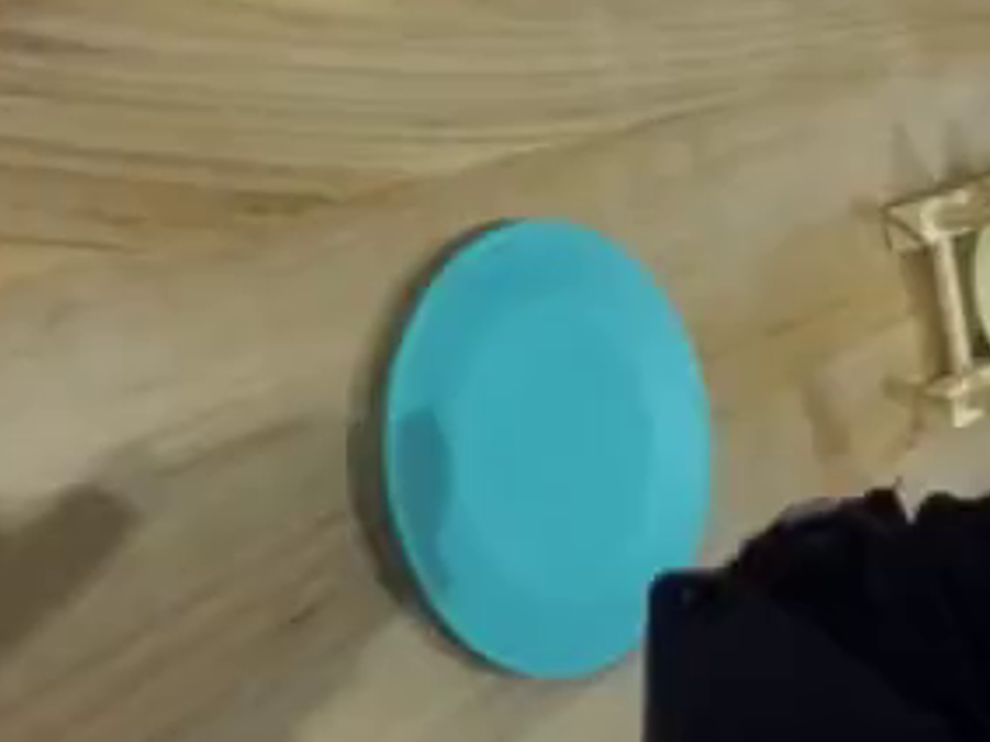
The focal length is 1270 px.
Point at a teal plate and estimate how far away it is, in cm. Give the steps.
Location: (543, 446)
Endpoints: (531, 218), (531, 677)
Apparent size = 677 - 218 = 459 px
True size ~ 11.3 cm
Distance = focal length * true size / apparent size = 1270 * 11.3 / 459 = 31.3 cm
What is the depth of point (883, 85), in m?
0.463
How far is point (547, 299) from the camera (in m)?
0.322
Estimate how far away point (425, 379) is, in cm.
29.1
